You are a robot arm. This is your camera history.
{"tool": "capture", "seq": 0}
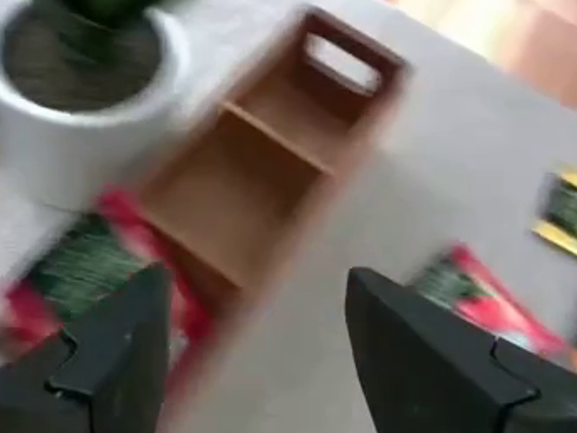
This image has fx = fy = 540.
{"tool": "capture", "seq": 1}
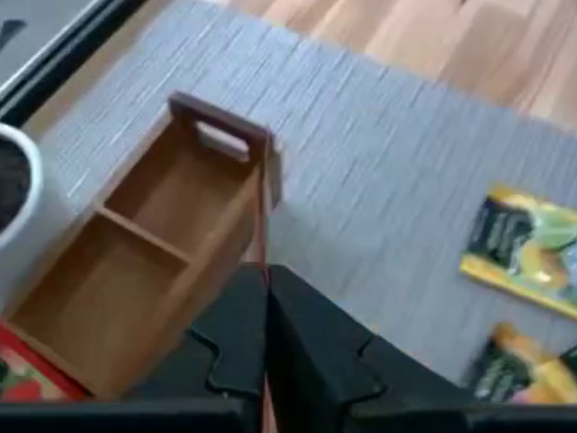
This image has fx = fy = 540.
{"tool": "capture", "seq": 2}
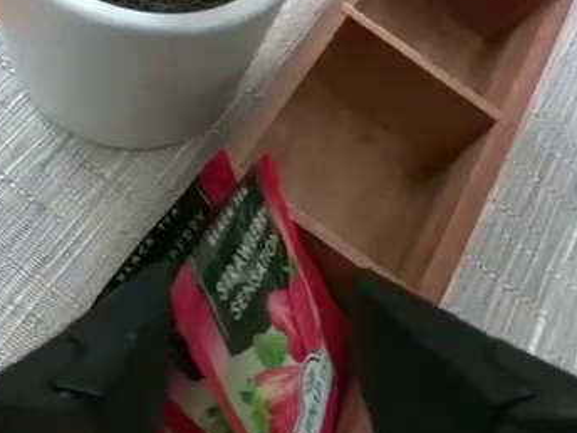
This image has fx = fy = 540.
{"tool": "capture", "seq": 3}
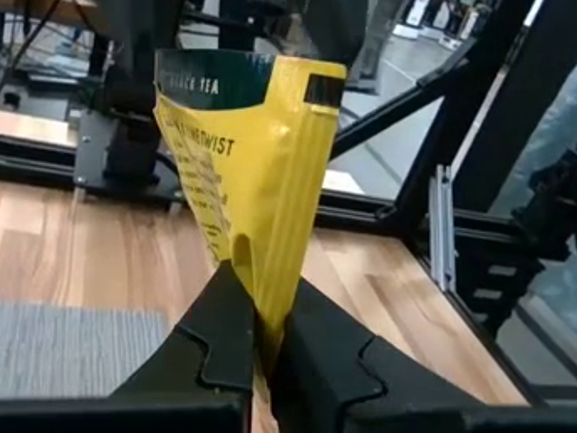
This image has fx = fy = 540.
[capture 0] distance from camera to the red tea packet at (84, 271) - 21 cm
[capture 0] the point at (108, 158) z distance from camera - 24 cm
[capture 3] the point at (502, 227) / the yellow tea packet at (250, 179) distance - 82 cm
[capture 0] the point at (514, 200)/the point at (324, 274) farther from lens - the point at (514, 200)
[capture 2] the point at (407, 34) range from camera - 25 cm
